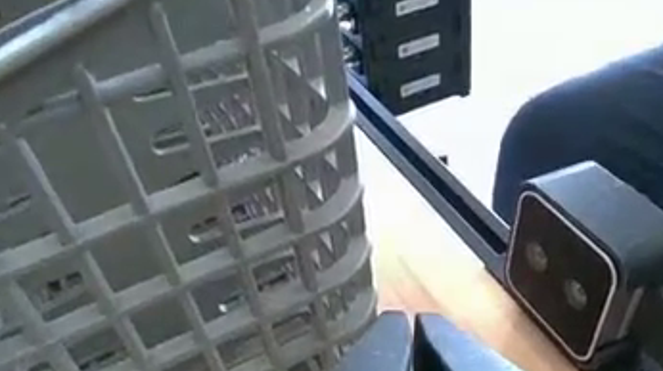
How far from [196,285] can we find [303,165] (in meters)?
0.027

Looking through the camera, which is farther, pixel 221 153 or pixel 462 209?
pixel 462 209

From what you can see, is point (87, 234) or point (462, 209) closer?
point (87, 234)

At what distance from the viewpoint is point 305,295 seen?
115 millimetres

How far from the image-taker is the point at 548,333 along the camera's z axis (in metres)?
0.200

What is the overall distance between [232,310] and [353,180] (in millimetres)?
32

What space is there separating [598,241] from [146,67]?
5.06 inches

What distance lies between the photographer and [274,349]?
0.119m

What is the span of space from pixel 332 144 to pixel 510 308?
140 millimetres

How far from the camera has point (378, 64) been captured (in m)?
0.625

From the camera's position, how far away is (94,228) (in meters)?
0.090

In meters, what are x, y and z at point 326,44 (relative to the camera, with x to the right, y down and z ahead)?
(-0.001, -0.021, 0.097)

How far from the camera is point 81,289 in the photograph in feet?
0.310

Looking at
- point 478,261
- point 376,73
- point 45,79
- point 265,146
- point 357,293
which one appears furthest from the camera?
point 376,73

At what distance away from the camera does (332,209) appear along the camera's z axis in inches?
4.28

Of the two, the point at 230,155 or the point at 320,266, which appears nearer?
the point at 230,155

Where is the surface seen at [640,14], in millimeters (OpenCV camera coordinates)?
(852, -471, 1711)

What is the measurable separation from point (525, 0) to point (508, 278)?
1.854 metres

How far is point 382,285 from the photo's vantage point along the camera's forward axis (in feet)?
0.770

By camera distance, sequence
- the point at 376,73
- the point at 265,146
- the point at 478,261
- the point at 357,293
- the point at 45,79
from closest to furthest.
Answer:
1. the point at 45,79
2. the point at 265,146
3. the point at 357,293
4. the point at 478,261
5. the point at 376,73

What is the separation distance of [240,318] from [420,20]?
548 mm

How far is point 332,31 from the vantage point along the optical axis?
97 millimetres

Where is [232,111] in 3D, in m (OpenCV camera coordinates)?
(-0.014, -0.010, 0.091)
